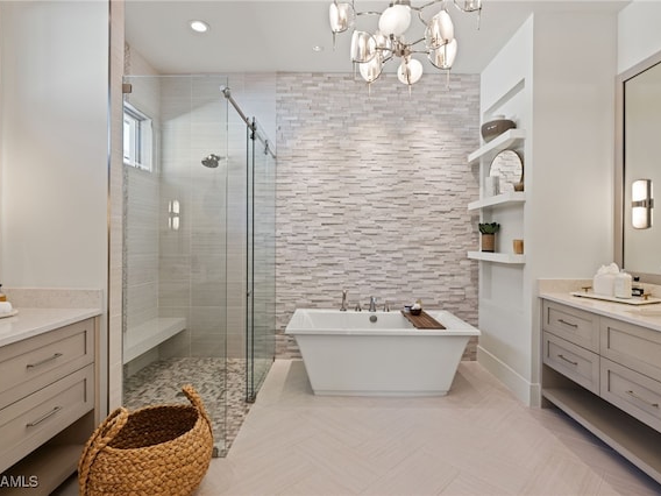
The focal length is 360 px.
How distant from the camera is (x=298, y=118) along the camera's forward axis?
364 centimetres

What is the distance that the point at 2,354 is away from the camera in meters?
1.30

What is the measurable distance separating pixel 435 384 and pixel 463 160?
87.0 inches

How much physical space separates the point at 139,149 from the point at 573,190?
2.99 meters

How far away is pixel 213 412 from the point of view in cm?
210

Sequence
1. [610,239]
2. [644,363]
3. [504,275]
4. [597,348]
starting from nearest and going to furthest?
[644,363] → [597,348] → [610,239] → [504,275]

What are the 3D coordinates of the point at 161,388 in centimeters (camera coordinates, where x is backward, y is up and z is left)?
(-209, -82, 99)

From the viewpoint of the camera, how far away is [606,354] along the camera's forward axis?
2004 millimetres

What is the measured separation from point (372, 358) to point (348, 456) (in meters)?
0.84

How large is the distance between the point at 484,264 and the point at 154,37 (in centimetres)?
359

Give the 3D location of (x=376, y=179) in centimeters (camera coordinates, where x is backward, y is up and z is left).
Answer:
(-365, 70, -47)

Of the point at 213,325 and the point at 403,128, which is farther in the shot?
the point at 403,128

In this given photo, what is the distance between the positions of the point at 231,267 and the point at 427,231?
7.01 feet

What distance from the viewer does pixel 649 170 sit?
2.38 meters

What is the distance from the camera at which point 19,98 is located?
1821 mm

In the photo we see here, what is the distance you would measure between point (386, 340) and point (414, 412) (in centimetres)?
53

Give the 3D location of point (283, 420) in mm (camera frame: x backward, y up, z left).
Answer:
(-2412, -1170, 319)

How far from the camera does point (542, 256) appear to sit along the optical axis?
106 inches

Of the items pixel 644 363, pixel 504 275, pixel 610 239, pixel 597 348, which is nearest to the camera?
pixel 644 363

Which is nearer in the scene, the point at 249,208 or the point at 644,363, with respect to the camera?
the point at 644,363

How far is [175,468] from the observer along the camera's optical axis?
1491 millimetres

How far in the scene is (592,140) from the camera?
2.68 meters

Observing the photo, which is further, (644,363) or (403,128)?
(403,128)
